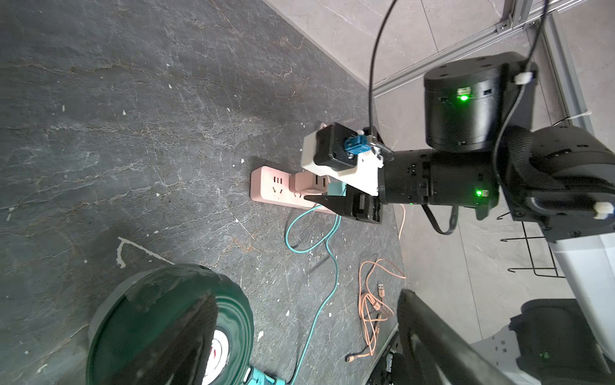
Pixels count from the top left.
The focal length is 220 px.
<question>Depth estimate for the spot at pixel <145, 328>, please. In cm, please.</question>
<answer>11.1 centimeters</answer>
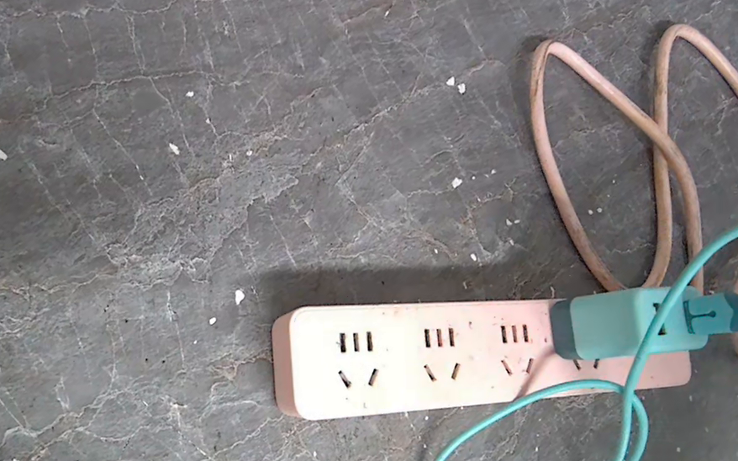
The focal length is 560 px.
<question>Depth estimate for the spot at pixel <71, 102>, please. In cm, please.</question>
<answer>22.9 centimeters</answer>
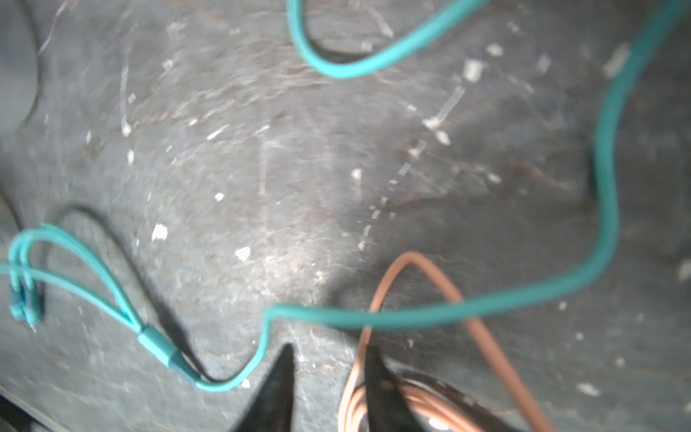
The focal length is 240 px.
<question>Depth estimate for the spot at pixel <555, 279>, please. In cm, please.</question>
<answer>8.3 centimeters</answer>
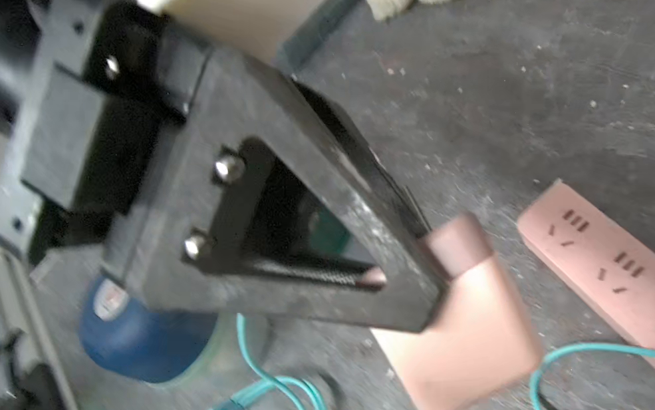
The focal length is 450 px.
<question>Depth estimate for the spot at pixel <399, 124>, please. In cm, please.</question>
<answer>42.8 centimeters</answer>
